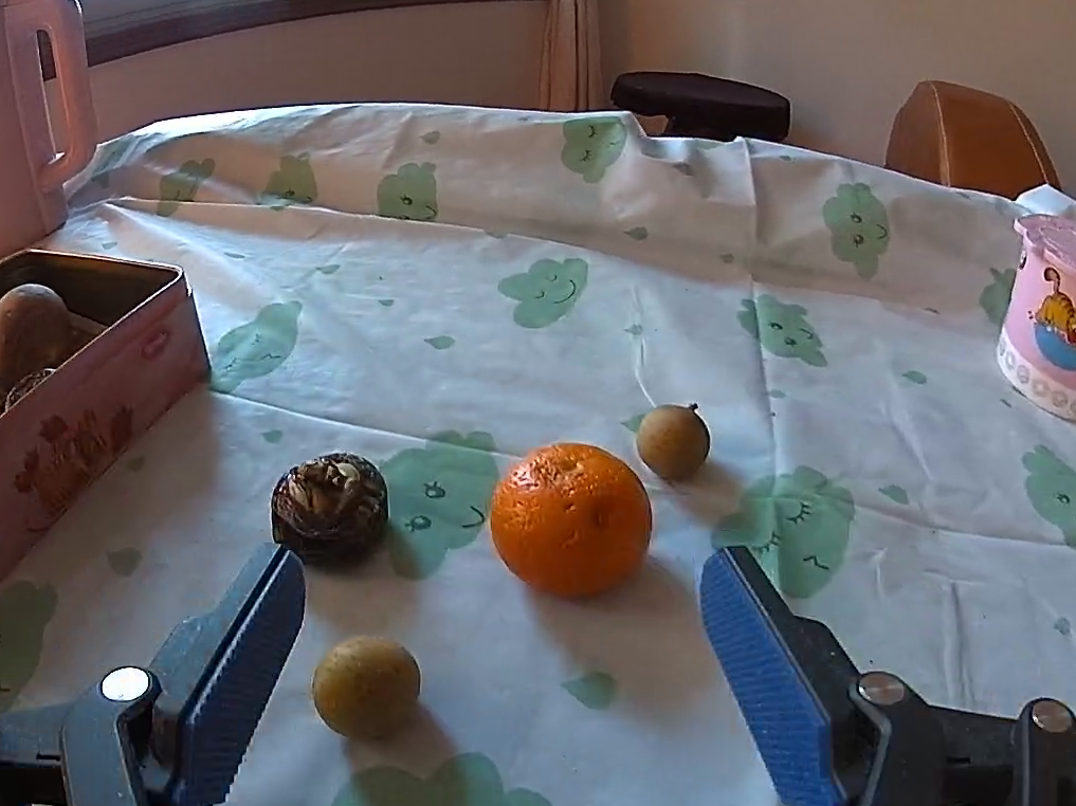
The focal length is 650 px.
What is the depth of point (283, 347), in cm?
29.0
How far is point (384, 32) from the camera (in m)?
1.586
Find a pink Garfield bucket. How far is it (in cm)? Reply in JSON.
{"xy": [1053, 322], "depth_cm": 23.7}
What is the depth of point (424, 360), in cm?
28.3
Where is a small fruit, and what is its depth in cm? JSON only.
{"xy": [365, 689], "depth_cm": 13.6}
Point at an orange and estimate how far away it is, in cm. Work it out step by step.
Location: (571, 512)
Opposite edges: (502, 558), (640, 481)
Size in pixels = √((640 − 502)² + (558 − 481)²) = 158 px
Actual size ≈ 4.4 cm
Depth = focal length × actual size ÷ size in pixels = 650 × 4.4 ÷ 158 = 18.1 cm
